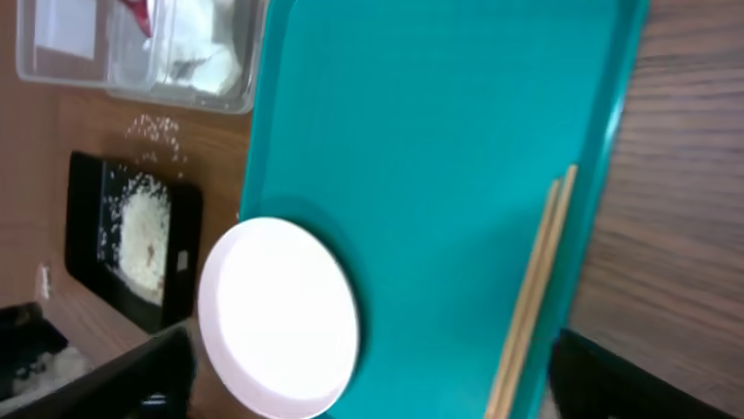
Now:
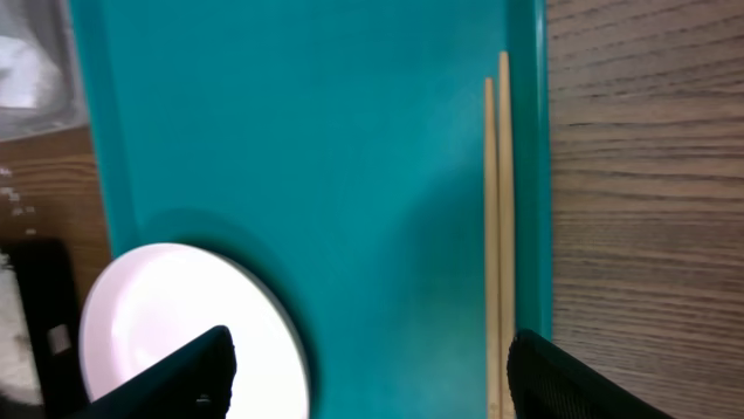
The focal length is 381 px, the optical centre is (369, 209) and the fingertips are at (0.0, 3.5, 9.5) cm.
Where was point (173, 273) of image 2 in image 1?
[278, 242]
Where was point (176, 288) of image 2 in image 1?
[276, 253]
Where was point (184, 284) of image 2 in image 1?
[283, 252]
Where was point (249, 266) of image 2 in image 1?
[336, 252]
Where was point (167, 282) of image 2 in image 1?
[272, 247]
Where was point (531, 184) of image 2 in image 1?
[567, 263]
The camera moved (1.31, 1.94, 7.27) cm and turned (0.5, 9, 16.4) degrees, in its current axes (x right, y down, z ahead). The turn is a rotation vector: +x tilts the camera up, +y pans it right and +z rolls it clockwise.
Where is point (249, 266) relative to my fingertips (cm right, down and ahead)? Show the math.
In image 1: (336, 252)
Lens distortion: small
With the camera's turn undone = (336, 252) rotated by (-0.5, -9, -16.4) degrees = (290, 273)
Disparity in x = 290 - 249 = 41 px
Pixels from centre = 290 - 369 = -79 px
Depth = (focal length · move right - pixels from centre · move ahead) / disparity = (381 · 1.31 - (-79) · 7.27) / 41 = (499.11 - (-574.33)) / 41 = 1073.44 / 41 = 26.2 cm
Right of the camera = (x - centre x) · depth / focal length = (249 - 369) · 26.2 / 381 = -8.3 cm
Down from the camera = (y - centre y) · depth / focal length = (266 - 209) · 26.2 / 381 = 3.9 cm
From the fingertips = (right, down, depth) - fingertips = (-8.3, 3.9, 26.2) - (0.0, 3.5, 9.5) = (-8.3, 0.4, 16.7) cm
Would the fingertips close on that exact spot? no
